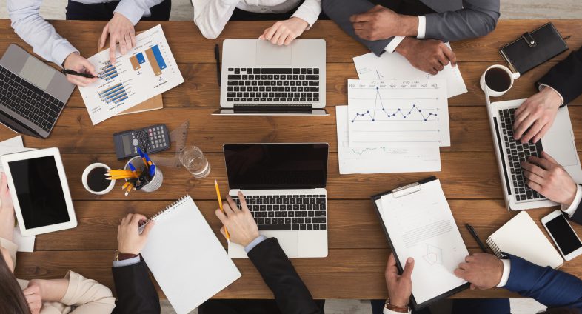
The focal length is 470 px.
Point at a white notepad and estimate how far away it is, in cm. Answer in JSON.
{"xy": [525, 242], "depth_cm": 129.1}
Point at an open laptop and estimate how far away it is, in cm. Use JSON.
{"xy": [283, 193], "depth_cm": 132.1}
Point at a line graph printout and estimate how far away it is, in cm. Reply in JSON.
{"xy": [397, 113], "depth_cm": 136.3}
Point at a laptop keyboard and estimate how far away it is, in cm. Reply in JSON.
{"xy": [287, 212], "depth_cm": 131.9}
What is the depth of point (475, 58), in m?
1.397
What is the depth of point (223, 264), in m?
1.296
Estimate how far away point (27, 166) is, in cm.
127.7
